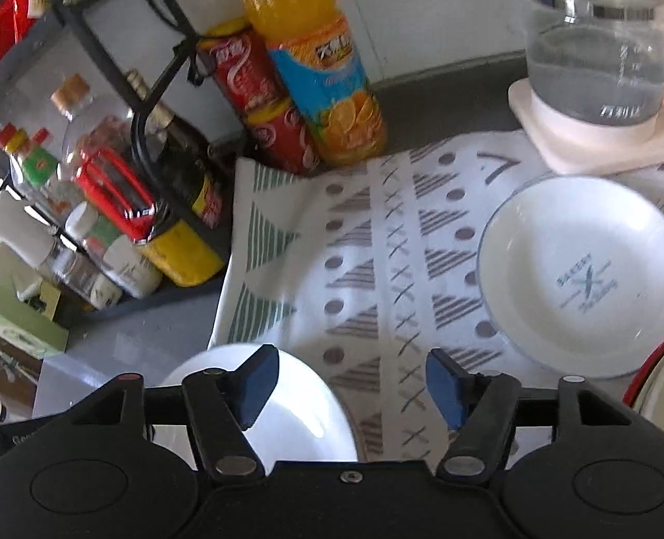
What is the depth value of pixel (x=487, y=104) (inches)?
15.3 inches.

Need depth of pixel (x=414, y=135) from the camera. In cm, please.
Roughly 40.2 centimetres from the viewpoint.

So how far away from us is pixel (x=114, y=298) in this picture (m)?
Around 0.441 metres.

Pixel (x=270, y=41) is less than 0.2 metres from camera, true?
No.

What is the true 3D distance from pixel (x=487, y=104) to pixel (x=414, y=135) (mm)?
About 96 millimetres.

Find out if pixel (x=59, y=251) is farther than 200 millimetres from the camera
Yes.

